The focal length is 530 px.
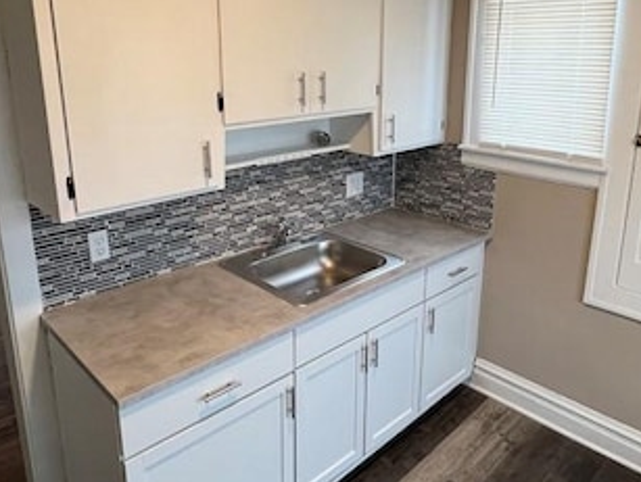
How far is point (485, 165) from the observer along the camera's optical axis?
8.31 ft

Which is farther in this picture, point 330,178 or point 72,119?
point 330,178

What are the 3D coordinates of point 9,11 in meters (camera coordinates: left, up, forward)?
(0.85, 0.64, 1.44)

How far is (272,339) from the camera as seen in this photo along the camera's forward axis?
177cm

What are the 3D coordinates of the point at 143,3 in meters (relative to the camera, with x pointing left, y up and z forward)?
(0.51, 0.69, 1.48)

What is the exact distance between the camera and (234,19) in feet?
5.52

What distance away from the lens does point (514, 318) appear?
105 inches

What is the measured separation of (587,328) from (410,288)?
859mm

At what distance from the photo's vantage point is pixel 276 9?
1.78 m

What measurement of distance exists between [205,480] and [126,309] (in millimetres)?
605

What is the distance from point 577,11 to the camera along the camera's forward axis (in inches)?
80.8

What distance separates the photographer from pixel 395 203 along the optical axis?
9.79ft

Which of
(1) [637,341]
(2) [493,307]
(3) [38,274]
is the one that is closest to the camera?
(3) [38,274]

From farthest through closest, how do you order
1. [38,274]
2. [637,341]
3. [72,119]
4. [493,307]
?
[493,307], [637,341], [38,274], [72,119]

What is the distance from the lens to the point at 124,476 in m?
1.55

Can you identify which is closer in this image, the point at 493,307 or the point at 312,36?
the point at 312,36

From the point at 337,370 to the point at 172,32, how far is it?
51.7 inches

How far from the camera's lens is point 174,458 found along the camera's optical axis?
164 centimetres

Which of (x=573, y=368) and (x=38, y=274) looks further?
(x=573, y=368)

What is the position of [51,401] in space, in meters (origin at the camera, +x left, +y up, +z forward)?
(0.92, -0.53, 1.94)

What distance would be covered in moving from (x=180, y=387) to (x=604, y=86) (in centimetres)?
193

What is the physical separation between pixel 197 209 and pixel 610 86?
5.70 ft

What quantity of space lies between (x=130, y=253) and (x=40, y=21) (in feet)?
3.00
